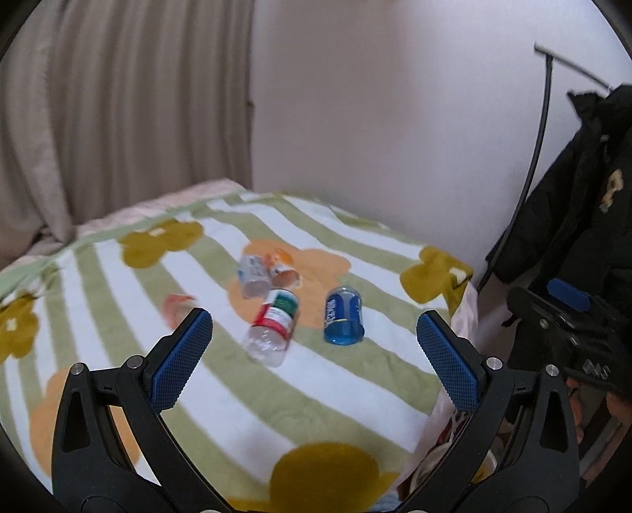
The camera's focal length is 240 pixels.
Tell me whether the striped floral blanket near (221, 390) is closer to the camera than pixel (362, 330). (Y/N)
Y
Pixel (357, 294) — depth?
About 45.9 cm
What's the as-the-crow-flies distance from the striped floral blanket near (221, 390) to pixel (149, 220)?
About 82.0 cm
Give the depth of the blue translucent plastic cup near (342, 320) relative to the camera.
About 40.2 cm
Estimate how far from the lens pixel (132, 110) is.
About 73.1 cm
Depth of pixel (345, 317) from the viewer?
About 40.5 cm
